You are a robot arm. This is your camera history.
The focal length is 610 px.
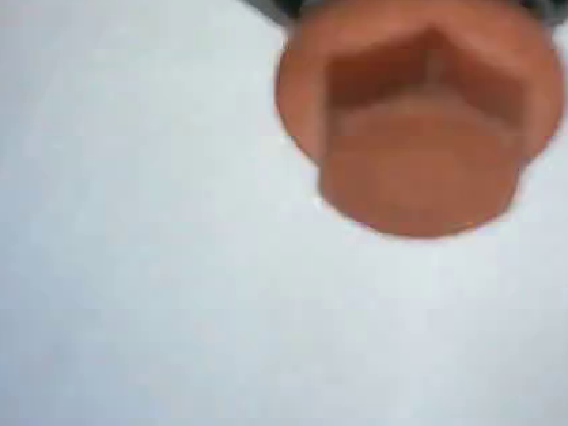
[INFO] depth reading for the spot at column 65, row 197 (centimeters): 19
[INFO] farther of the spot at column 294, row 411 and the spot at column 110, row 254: spot at column 294, row 411
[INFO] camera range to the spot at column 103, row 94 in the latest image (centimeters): 17
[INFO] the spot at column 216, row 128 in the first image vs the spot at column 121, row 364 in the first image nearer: spot at column 216, row 128 in the first image
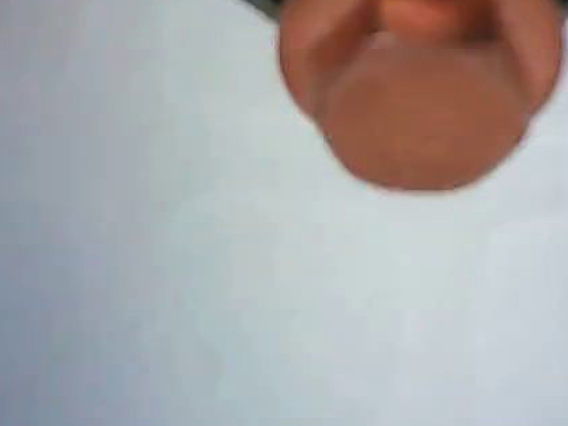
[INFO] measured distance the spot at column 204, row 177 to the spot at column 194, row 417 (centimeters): 11
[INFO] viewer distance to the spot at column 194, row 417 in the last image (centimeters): 29
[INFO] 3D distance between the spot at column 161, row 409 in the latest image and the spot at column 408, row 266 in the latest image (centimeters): 13
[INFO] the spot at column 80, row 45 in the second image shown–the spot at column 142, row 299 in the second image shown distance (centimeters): 12
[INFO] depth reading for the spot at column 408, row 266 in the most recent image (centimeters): 29
